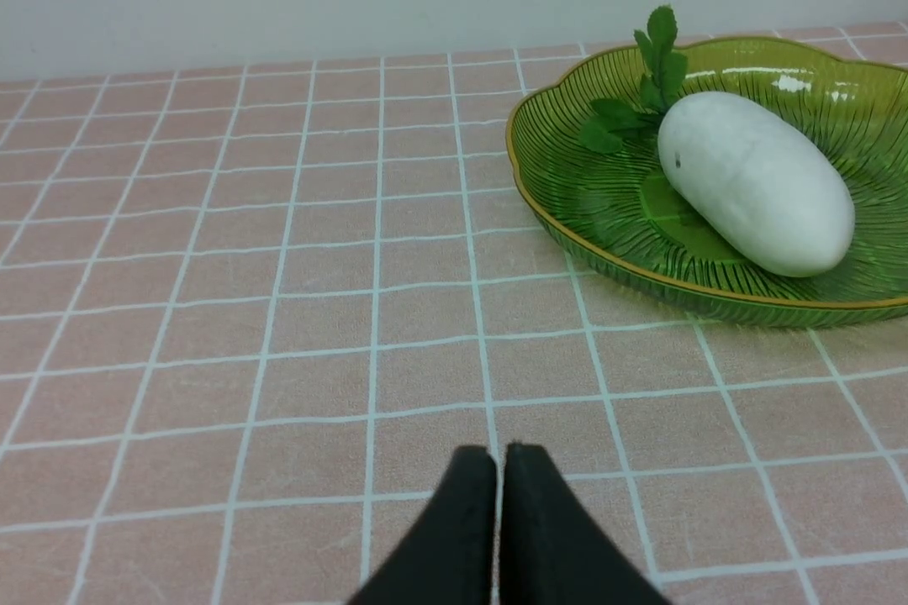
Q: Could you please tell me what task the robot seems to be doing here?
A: Possibly reaching toward the dish
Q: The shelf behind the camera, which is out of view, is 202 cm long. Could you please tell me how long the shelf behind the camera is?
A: 202 cm
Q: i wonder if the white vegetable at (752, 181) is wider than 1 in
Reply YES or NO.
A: YES
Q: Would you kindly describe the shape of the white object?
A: A rounded, elongated oval
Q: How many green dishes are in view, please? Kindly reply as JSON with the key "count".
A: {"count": 1}
